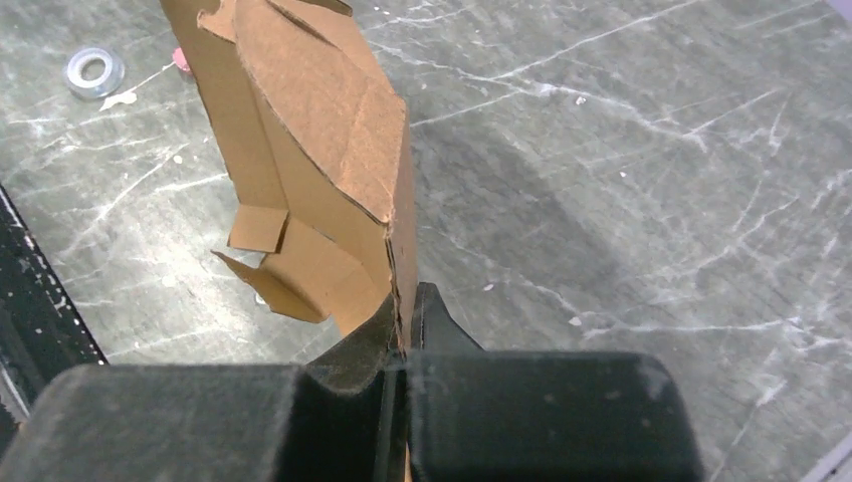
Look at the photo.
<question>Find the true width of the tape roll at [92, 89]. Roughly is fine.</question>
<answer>0.05 m.</answer>
